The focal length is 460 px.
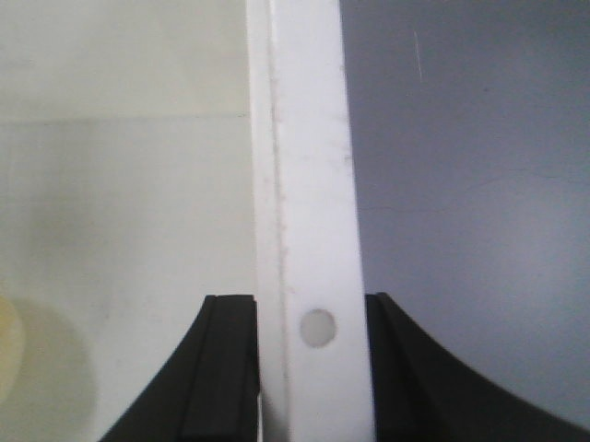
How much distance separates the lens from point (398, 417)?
77 millimetres

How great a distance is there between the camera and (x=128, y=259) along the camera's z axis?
0.30m

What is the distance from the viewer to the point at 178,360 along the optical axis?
8.4 centimetres

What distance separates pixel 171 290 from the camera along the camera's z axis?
295mm

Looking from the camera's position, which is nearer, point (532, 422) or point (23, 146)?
point (532, 422)

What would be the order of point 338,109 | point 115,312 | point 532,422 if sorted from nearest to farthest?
point 532,422, point 338,109, point 115,312

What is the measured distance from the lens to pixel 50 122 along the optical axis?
0.31 m

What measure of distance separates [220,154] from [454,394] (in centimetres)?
25.6

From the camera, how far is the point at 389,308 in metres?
0.10

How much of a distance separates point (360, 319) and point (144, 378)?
0.25 m

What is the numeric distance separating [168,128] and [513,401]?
0.28m

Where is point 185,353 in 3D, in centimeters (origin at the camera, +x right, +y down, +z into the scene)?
(-2.0, 2.8, 8.6)

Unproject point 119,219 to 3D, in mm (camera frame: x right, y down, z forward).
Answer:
(-117, 9, 306)

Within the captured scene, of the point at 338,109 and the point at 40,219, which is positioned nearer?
the point at 338,109

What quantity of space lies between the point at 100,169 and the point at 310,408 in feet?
0.91

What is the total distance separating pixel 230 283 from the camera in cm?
29.6

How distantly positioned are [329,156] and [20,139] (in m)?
0.30

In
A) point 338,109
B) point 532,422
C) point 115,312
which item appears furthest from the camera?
point 115,312

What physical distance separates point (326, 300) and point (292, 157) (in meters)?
0.03

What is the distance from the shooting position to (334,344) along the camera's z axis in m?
0.08

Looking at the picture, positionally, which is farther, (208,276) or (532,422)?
(208,276)

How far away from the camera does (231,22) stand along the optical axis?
217 mm

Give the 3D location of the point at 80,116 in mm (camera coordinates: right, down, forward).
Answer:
(-142, -60, 305)
